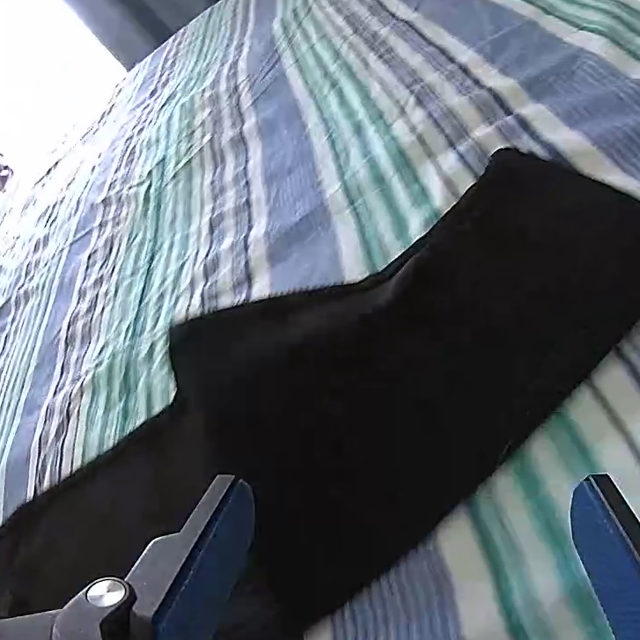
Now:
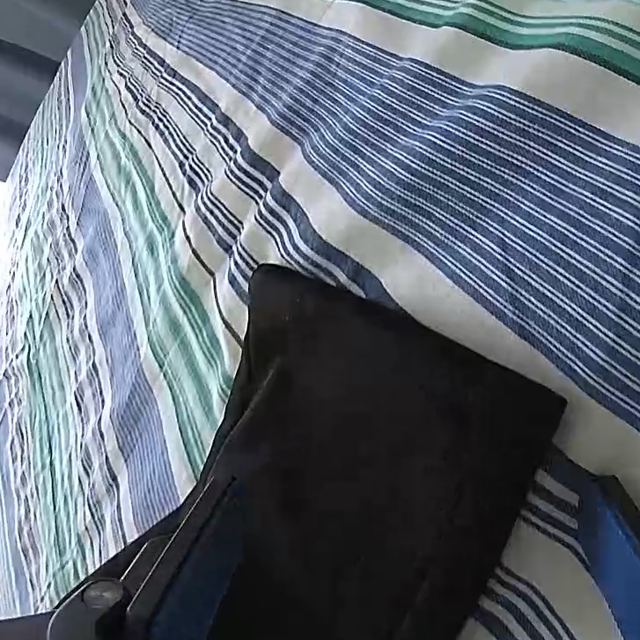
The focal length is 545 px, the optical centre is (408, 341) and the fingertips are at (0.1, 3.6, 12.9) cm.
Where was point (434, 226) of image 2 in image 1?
[637, 161]
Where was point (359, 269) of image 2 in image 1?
[582, 169]
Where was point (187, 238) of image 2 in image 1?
[411, 128]
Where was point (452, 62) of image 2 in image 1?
out of view
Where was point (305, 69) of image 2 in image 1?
[549, 61]
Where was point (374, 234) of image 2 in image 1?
[595, 155]
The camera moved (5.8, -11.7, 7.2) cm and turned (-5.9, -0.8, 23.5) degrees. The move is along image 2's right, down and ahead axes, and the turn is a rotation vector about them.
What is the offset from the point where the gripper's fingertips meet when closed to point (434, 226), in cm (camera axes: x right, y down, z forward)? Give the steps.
In image 1: (637, 161)
Lens distortion: too large to triangulate
Depth by eye ≈ 15.5 cm
Right of the camera = (x - centre x) × depth / focal length = (434 - 408) × 15.5 / 545 = 0.7 cm
Down from the camera = (y - centre y) × depth / focal length = (226 - 341) × 15.5 / 545 = -3.3 cm
From the fingertips = (right, down, depth) - fingertips = (0.7, -3.3, 15.5) - (0.1, 3.6, 12.9) = (0.6, -6.9, 2.6) cm
Between the fingers? no
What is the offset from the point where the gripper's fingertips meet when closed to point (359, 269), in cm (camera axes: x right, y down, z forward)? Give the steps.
In image 1: (582, 169)
Lens distortion: too large to triangulate
Depth by eye ≈ 17.3 cm
Right of the camera = (x - centre x) × depth / focal length = (359 - 408) × 17.3 / 545 = -1.6 cm
Down from the camera = (y - centre y) × depth / focal length = (269 - 341) × 17.3 / 545 = -2.3 cm
From the fingertips = (right, down, depth) - fingertips = (-1.6, -2.3, 17.3) - (0.1, 3.6, 12.9) = (-1.7, -5.9, 4.4) cm
Between the fingers? no
